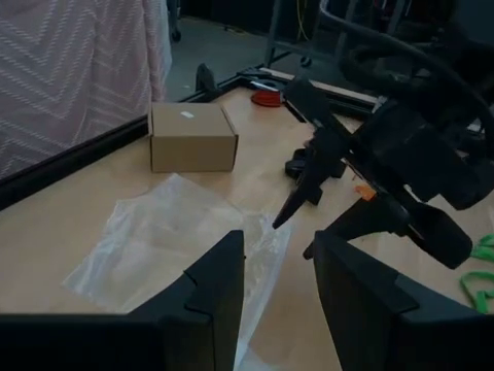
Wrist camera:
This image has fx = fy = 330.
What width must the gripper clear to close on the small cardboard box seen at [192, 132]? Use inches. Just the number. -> 4.0
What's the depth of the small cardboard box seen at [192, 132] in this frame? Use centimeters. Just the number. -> 39.8
